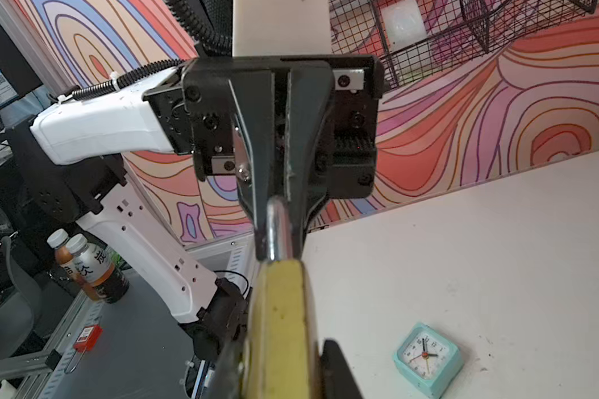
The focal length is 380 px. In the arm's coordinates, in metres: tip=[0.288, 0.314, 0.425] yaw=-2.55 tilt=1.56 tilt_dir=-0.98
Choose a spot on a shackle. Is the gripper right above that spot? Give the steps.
Shackle: at (276, 230)
Spot straight below the gripper: (272, 362)
Gap right in the picture ≈ 0.007 m
Gap up in the picture ≈ 0.028 m
Picture right, in the arm's axes = (cos(yaw), sin(yaw)) = (cos(-2.55), sin(-2.55)) = (-0.830, -0.558)
Picture up, in the arm's axes = (-sin(yaw), cos(yaw)) = (0.558, -0.830)
Move = gap right × picture right + gap up × picture up = 0.007 × (-0.830, -0.558) + 0.028 × (0.558, -0.830) = (0.010, -0.027) m
Goal = tip + move = (0.288, 0.314) + (0.010, -0.027) = (0.298, 0.287) m
Length of the move = √(0.010² + (-0.027)²) = 0.029 m
Lined up (within 0.02 m)? 0.029 ≥ 0.02, so no
